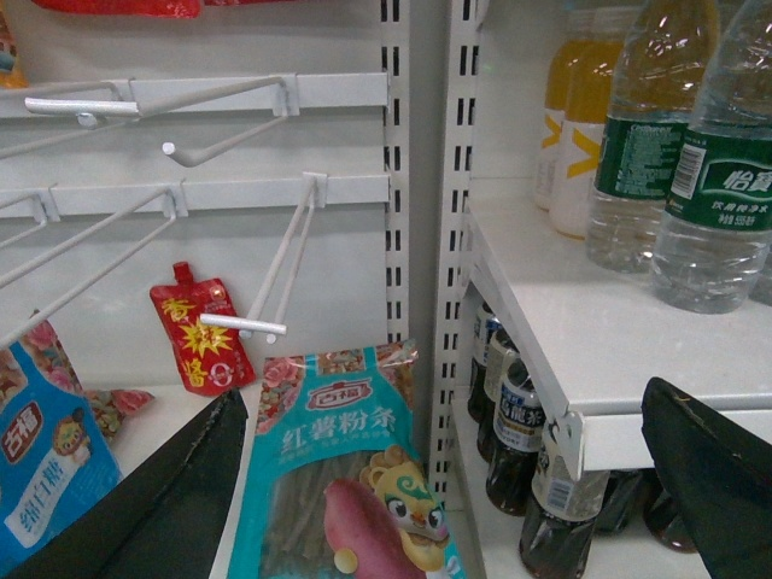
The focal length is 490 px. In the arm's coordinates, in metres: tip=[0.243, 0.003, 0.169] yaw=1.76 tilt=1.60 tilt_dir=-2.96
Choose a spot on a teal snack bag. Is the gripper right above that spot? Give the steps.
Teal snack bag: at (344, 484)
Where the gripper would land: below the picture
Gap right in the picture ≈ -0.056 m
Gap up in the picture ≈ 0.228 m
Picture right, in the arm's axes = (cos(yaw), sin(yaw)) = (cos(1.76), sin(1.76)) = (-0.188, 0.982)
Picture up, in the arm's axes = (-sin(yaw), cos(yaw)) = (-0.982, -0.188)
Move = gap right · picture right + gap up · picture up = -0.056 · (-0.188, 0.982) + 0.228 · (-0.982, -0.188) = (-0.213, -0.098) m
New position = tip + move = (0.243, 0.003) + (-0.213, -0.098) = (0.030, -0.095) m
Distance to move = √((-0.213)² + (-0.098)²) = 0.234 m
Lined up (within 0.02 m)? 0.234 ≥ 0.02, so no
